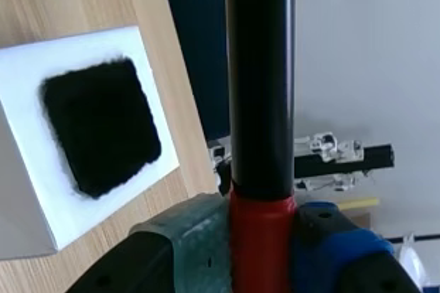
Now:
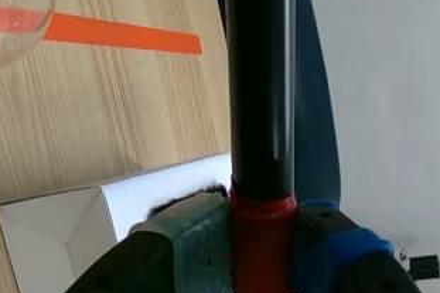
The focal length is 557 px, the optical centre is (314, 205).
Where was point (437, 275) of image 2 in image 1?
[391, 164]
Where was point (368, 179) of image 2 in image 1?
[321, 67]
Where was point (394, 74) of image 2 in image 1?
out of view
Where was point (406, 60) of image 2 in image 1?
out of view
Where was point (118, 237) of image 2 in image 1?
[4, 106]
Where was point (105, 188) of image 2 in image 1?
out of view
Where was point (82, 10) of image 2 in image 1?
out of view
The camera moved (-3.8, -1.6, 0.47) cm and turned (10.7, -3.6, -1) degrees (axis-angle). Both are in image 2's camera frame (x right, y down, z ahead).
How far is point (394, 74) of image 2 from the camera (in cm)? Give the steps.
Same point in image 1: out of view, so can't triangulate
Depth by eye: about 146.8 cm
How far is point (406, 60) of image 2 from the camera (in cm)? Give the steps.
Same point in image 1: out of view, so can't triangulate
Depth by eye: about 143.2 cm
